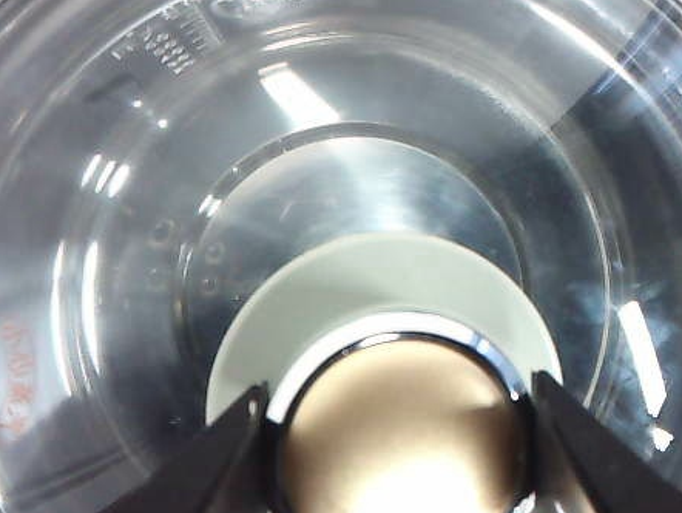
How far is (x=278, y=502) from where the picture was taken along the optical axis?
114 mm

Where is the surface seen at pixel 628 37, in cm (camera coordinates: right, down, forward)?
(7.5, -5.7, 17.5)

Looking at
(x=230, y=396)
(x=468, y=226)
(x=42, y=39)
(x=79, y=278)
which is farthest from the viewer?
(x=468, y=226)

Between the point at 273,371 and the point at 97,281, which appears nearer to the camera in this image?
the point at 273,371

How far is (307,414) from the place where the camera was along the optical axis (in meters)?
0.112

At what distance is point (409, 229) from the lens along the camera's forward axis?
29.0 cm

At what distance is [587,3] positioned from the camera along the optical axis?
17.2 centimetres

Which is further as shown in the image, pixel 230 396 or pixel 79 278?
pixel 79 278

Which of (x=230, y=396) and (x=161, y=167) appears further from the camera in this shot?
(x=161, y=167)

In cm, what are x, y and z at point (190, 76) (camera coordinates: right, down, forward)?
(-4.6, -5.5, 21.9)

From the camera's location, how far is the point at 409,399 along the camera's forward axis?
0.366 ft

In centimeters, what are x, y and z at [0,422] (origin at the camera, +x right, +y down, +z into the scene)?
(-9.2, 4.5, 20.4)

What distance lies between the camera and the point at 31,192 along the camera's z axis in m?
0.201

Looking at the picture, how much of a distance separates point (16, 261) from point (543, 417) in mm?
157

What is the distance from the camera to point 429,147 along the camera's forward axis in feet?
0.923

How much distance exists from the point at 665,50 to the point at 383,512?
13.6 centimetres

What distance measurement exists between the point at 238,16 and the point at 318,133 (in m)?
0.087

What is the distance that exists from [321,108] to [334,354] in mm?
169

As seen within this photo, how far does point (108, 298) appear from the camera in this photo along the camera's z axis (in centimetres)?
26.2

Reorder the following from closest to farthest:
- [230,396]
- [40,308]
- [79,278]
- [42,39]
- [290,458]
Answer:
[290,458], [230,396], [42,39], [40,308], [79,278]

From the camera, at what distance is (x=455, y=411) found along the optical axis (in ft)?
0.367

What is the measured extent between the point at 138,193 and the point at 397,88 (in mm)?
100

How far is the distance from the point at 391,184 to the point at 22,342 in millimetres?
145
